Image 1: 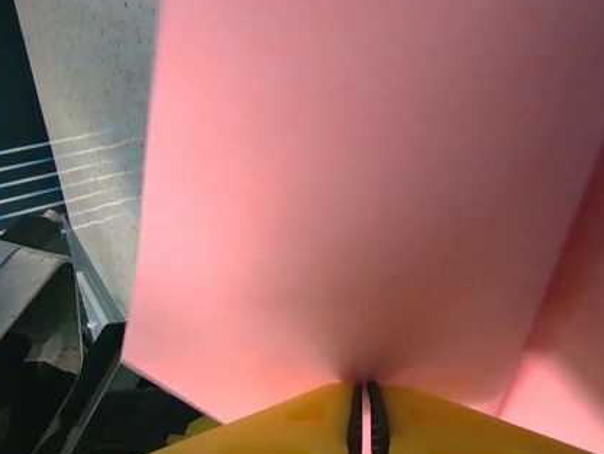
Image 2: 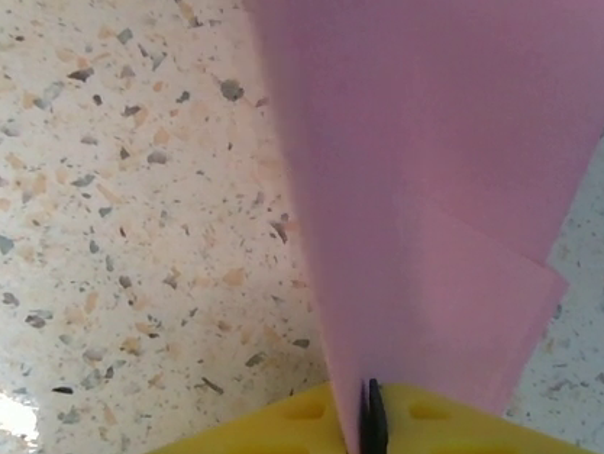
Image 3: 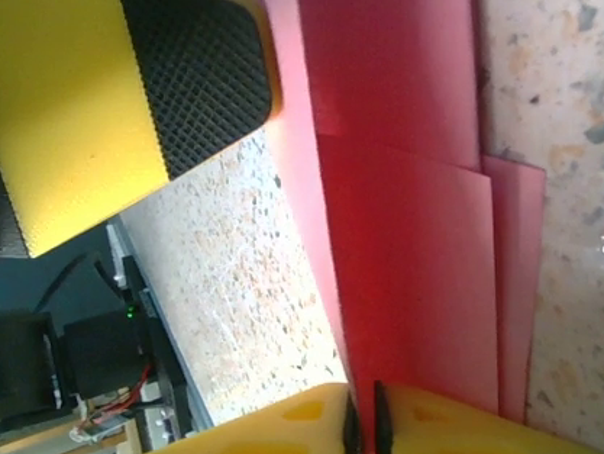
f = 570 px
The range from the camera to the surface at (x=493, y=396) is 8 centimeters.
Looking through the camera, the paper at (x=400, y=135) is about 7 centimeters away.
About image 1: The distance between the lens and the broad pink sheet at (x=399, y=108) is 8 centimeters.
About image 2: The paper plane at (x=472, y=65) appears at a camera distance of 10 centimeters.
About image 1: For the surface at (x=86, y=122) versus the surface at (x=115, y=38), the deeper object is the surface at (x=86, y=122).
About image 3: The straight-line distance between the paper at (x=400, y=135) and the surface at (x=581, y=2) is 3 centimeters.
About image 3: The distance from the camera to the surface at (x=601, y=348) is 6 centimeters.
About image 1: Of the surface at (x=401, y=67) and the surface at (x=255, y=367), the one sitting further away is the surface at (x=255, y=367).
